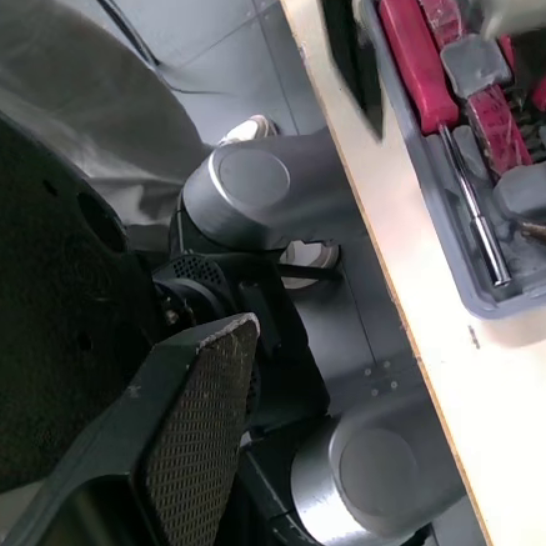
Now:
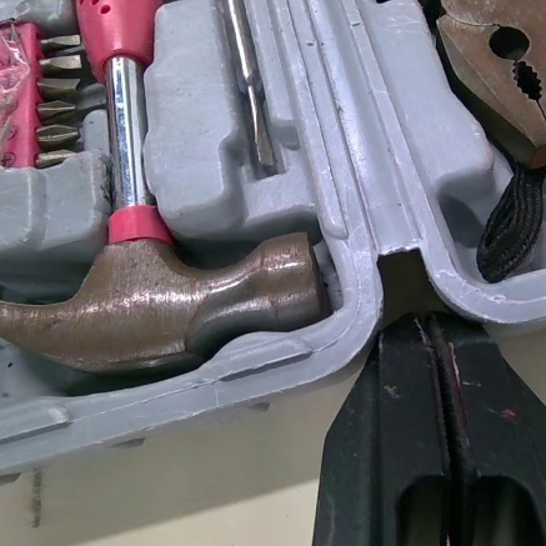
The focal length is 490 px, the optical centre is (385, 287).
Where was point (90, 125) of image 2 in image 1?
[544, 135]
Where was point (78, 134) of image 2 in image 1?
[542, 141]
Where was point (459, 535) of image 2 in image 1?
out of view
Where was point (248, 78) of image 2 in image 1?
out of view
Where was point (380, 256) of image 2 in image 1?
out of view
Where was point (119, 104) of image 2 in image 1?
out of view
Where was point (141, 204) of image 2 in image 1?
out of view
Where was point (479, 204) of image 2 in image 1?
out of view
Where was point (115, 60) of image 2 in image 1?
out of view
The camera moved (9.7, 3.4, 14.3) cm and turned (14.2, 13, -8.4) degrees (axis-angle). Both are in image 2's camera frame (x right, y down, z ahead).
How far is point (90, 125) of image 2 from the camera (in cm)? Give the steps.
Same point in image 1: (544, 135)
Lens distortion: small
Without the rotation = (544, 135) rotated by (-14.2, -13, 8.4) degrees = (434, 280)
Parallax in x = 434 - 90 = 344 px
Pixels from centre = 434 - 385 = 49 px
Depth = (focal length * move right - pixels from centre * move ahead) / parallax = (490 * 9.7 - 49 * 14.3) / 344 = (4753 - 700.7) / 344 = 4052.3 / 344 = 11.8 cm
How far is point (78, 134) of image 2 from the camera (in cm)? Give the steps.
Same point in image 1: (542, 141)
Lens distortion: too large to triangulate
Depth by eye ≈ 11.2 cm
